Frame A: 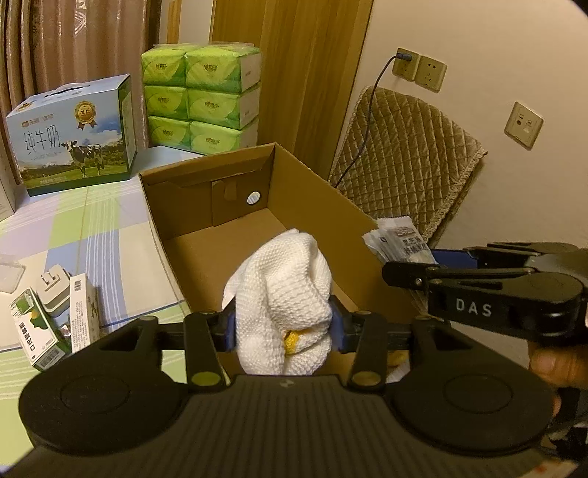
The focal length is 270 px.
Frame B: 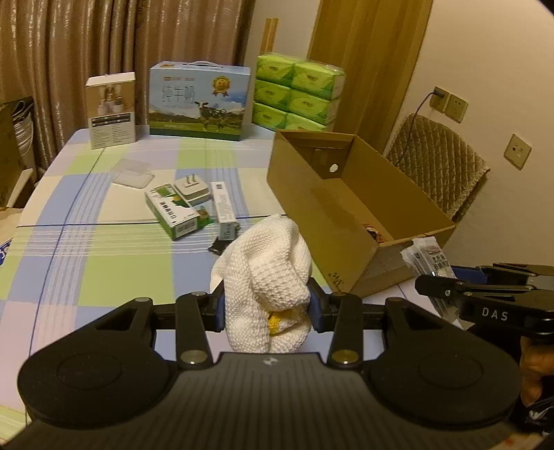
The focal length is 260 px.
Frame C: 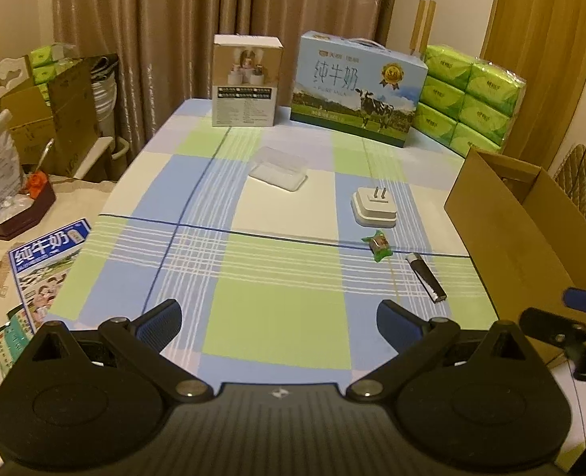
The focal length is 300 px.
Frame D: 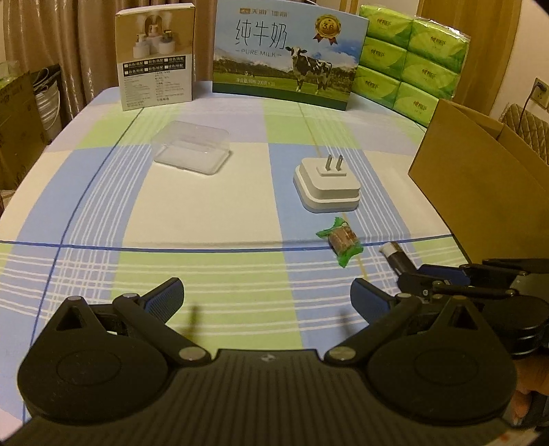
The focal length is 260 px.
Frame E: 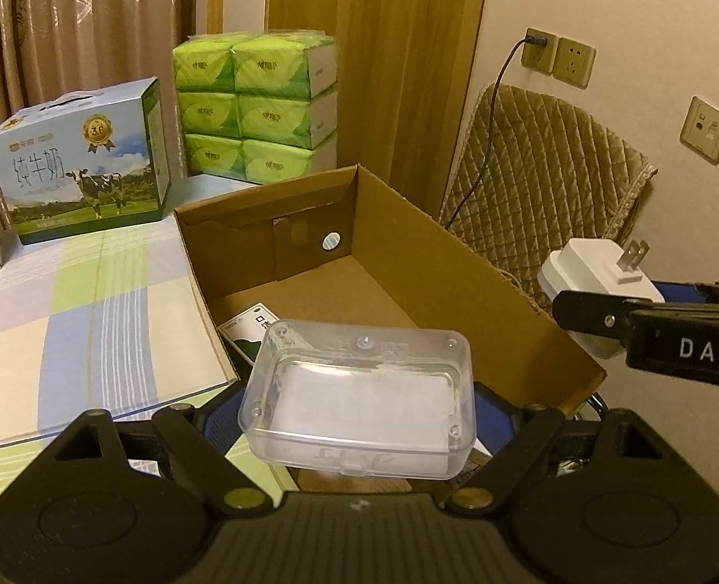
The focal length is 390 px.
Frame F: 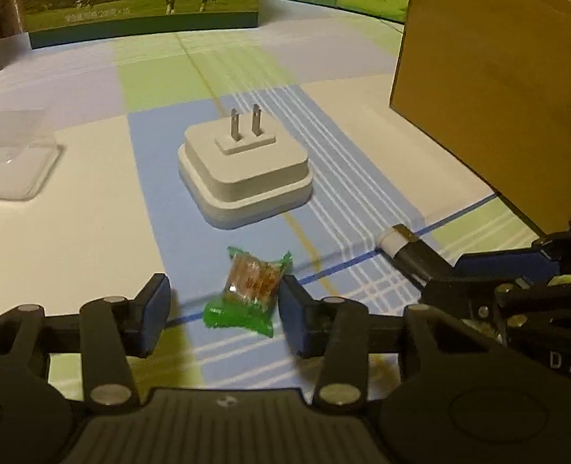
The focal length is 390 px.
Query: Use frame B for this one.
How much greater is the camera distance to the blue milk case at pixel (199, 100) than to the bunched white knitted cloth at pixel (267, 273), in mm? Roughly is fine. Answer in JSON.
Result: {"result_mm": 491}
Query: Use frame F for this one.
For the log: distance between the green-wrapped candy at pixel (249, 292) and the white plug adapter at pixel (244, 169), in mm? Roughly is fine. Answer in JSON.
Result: {"result_mm": 62}
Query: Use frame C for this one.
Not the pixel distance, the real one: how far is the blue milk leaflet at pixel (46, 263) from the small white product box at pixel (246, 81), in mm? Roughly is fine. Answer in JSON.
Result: {"result_mm": 543}
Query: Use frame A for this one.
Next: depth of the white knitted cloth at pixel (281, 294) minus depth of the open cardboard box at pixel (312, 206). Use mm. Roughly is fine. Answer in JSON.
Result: {"result_mm": -256}
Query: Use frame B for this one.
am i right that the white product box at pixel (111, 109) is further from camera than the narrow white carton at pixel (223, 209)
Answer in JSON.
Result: {"result": true}
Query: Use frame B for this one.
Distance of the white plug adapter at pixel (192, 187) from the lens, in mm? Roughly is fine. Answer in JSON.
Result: {"result_mm": 465}
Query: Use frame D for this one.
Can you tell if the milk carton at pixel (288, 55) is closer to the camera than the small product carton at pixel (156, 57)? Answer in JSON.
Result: {"result": false}
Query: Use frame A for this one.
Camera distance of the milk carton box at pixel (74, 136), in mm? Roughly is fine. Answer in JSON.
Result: {"result_mm": 375}
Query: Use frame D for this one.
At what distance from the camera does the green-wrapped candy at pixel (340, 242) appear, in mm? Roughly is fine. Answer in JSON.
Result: {"result_mm": 217}
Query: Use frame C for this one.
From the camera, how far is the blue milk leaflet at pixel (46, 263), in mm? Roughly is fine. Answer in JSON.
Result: {"result_mm": 452}
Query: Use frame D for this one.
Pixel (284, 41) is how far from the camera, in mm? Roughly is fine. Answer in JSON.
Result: {"result_mm": 368}
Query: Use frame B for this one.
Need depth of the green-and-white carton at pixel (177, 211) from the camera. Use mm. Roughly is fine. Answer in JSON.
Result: {"result_mm": 405}
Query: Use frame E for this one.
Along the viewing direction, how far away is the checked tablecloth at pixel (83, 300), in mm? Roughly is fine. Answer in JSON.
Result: {"result_mm": 396}
